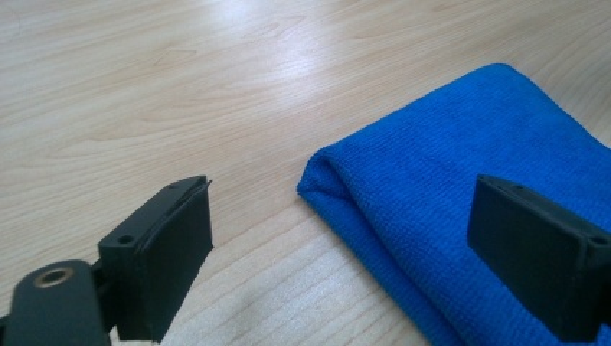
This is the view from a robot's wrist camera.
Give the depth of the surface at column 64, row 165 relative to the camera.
7 inches

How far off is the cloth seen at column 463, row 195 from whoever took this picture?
5 inches

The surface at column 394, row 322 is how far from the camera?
5 inches

